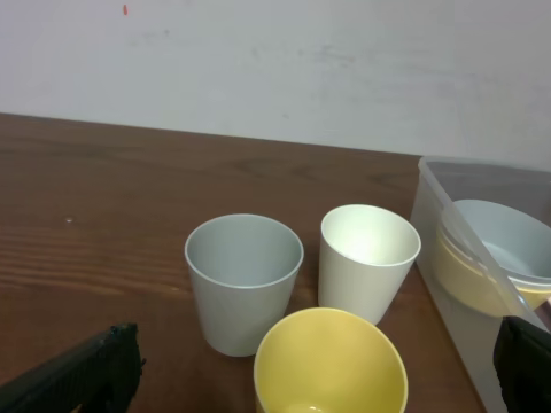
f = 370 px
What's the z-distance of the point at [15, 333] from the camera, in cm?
roughly 28.4 cm

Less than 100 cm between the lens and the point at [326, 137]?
yes

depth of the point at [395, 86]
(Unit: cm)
roughly 54.5 cm

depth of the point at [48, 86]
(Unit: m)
roughly 0.578 m

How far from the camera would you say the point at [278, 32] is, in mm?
roughly 516 mm

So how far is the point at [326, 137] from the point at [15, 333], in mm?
roughly 460 mm

